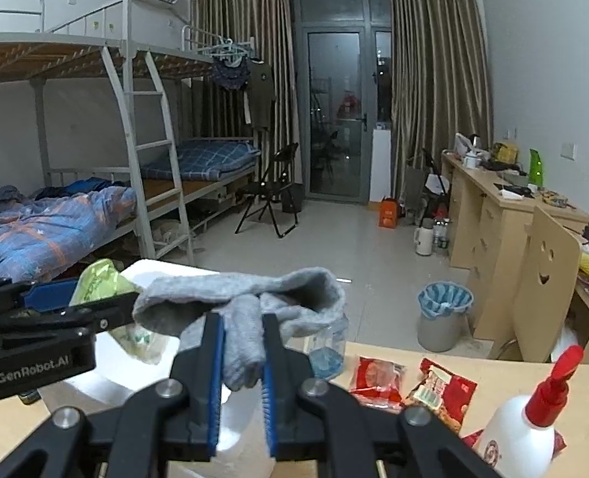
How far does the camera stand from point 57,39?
1.034 m

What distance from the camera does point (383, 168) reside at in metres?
3.472

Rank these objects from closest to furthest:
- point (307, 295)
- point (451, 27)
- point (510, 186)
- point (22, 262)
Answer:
point (307, 295) → point (22, 262) → point (510, 186) → point (451, 27)

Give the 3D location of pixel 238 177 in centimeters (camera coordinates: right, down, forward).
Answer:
(-53.1, -58.9, 316.0)

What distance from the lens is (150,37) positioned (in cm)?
277.7

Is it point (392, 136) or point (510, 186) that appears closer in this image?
point (510, 186)

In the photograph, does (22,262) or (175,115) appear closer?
(22,262)

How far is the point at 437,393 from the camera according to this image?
1.074 ft

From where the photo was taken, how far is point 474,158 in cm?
216.7

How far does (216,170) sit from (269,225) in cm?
69.6

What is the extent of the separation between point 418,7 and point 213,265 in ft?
10.312

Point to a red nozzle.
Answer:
[549,400]

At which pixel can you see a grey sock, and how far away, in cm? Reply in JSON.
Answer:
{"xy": [240, 302], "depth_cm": 12.2}

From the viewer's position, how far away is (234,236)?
110.90 inches

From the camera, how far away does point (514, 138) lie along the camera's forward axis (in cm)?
226.4

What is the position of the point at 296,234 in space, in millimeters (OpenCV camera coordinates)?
(22, -42, 2897)

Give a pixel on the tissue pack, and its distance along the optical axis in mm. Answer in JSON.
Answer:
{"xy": [99, 283], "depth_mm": 179}

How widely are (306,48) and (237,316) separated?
380.1 centimetres

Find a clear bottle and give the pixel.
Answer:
(328, 346)

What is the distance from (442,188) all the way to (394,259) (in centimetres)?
77.9

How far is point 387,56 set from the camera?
3116 millimetres
